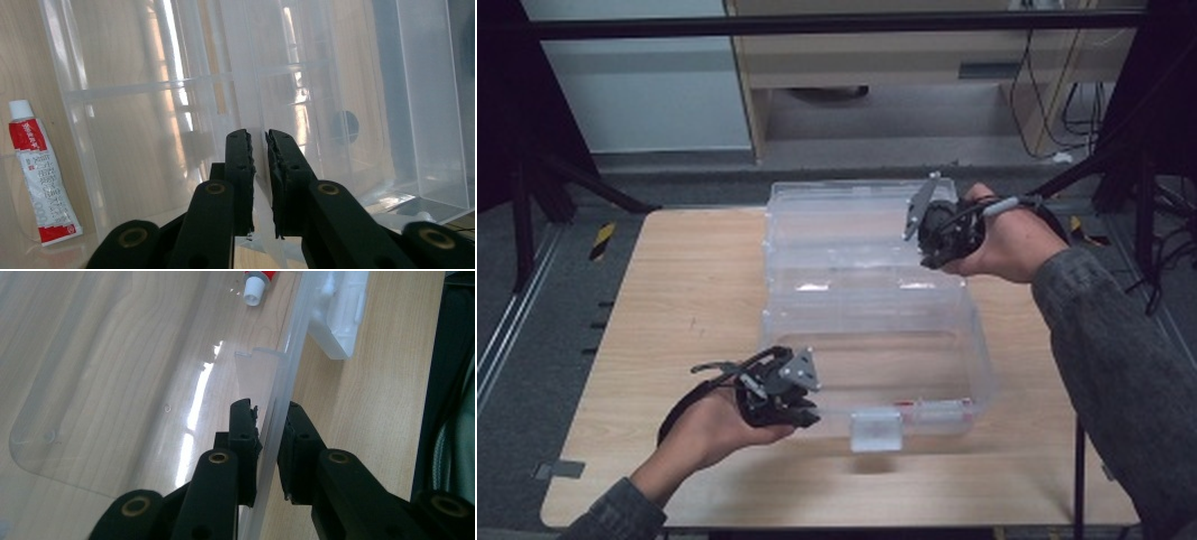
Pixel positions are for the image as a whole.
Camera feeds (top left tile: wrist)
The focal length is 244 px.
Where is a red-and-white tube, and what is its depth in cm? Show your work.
Pixel: (39, 179)
Endpoints: (22, 100), (62, 240)
Apparent size = sqrt((62 - 22)^2 + (240 - 100)^2) = 146 px
Real size ≈ 13.7 cm
Distance = focal length * real size / apparent size = 244 * 13.7 / 146 = 22.9 cm
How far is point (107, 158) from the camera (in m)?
0.25
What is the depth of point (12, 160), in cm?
22.5
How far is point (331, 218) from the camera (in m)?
0.06
